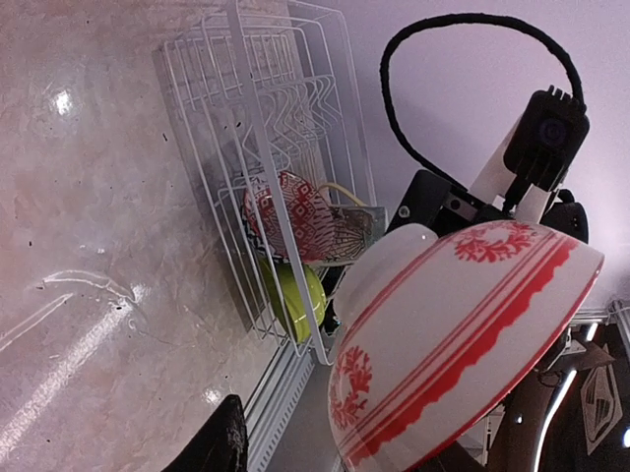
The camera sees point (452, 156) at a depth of 655 millimetres.
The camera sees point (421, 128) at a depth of 644 millimetres.
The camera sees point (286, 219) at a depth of 300 millimetres.
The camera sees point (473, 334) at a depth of 67 millimetres.
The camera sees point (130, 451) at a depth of 247 millimetres.
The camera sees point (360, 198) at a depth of 769 millimetres.
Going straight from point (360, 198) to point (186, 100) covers 501 millimetres.
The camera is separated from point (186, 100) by 331 millimetres.
